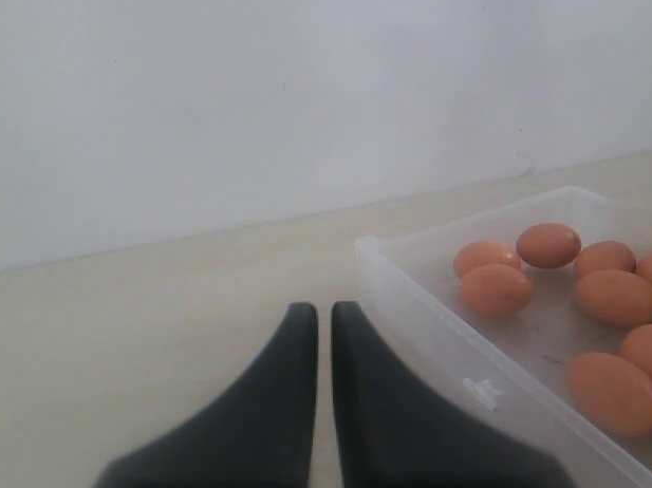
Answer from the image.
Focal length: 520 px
* **the surface at (x=451, y=204) observed depth:** 618 millimetres.
* **the surface at (x=134, y=227) camera range:** 596 millimetres.
* **nearer item, the surface at (x=556, y=149) vs the surface at (x=162, y=376):** The surface at (x=162, y=376).
